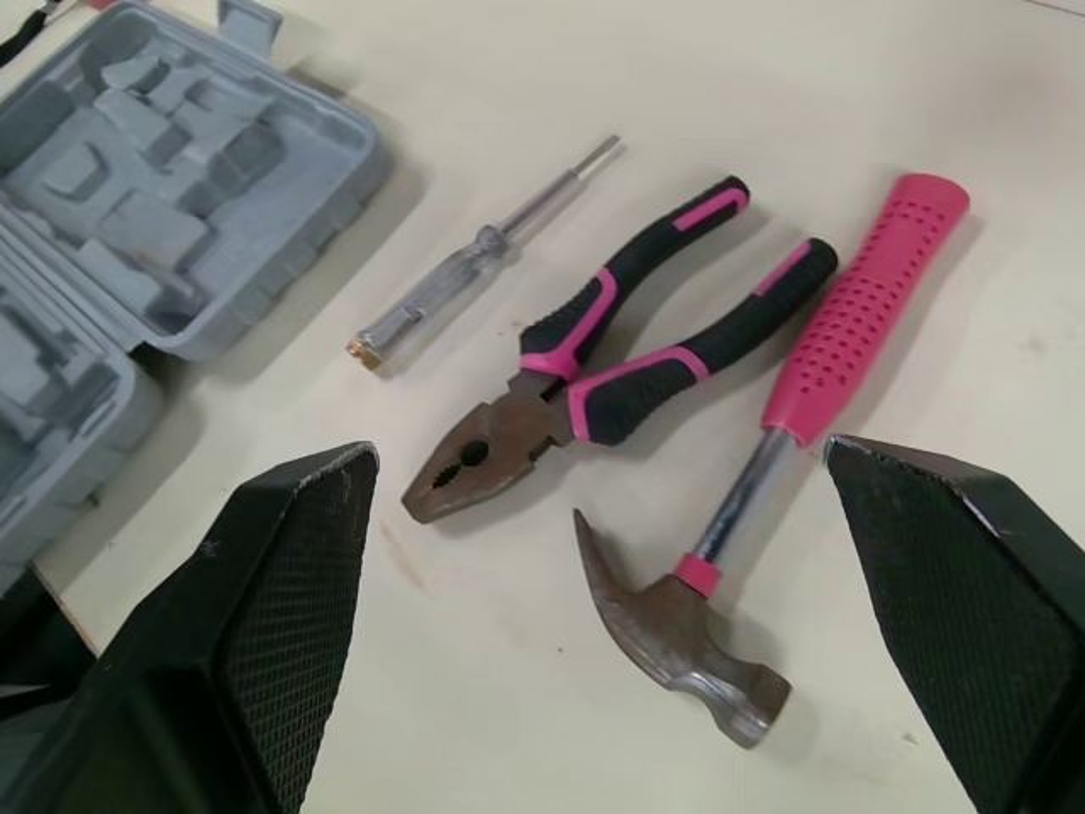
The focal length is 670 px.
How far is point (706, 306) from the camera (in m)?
0.217
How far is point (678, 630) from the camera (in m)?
0.171
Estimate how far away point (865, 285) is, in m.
0.197
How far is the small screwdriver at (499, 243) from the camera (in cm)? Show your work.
Physical span ≈ 12.7 cm
Endpoints: (361, 361), (619, 142)
Span in the image = √((619 − 361)² + (361 − 142)²) = 338 px
Depth = focal length × physical span ÷ span in the image = 670 × 12.7 ÷ 338 = 25.2 cm
